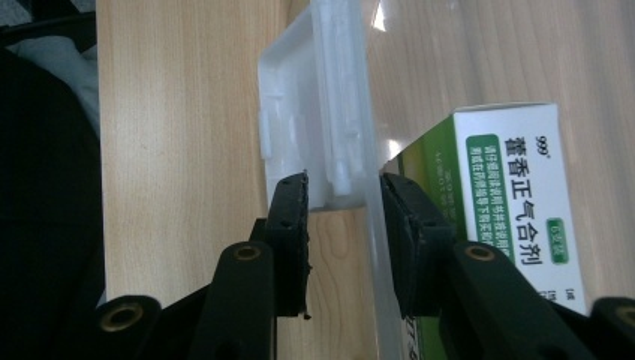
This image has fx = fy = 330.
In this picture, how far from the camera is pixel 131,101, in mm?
Maybe 189 millimeters.
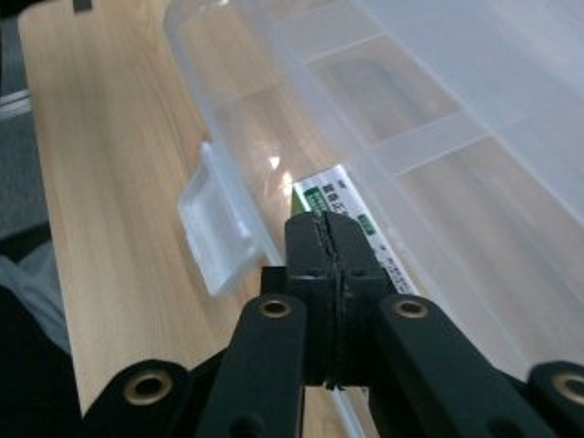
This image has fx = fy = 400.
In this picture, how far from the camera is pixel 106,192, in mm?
Maybe 313 millimeters.
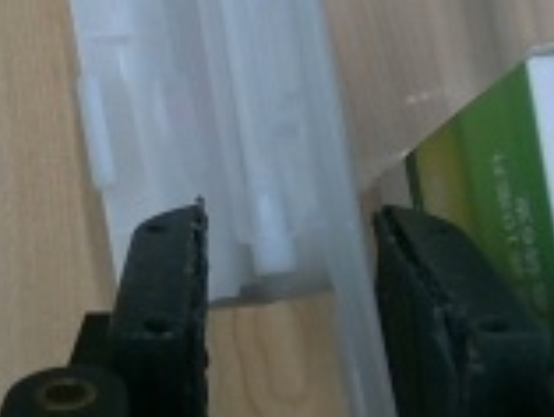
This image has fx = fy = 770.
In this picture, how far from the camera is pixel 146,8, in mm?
Maybe 126 millimeters.
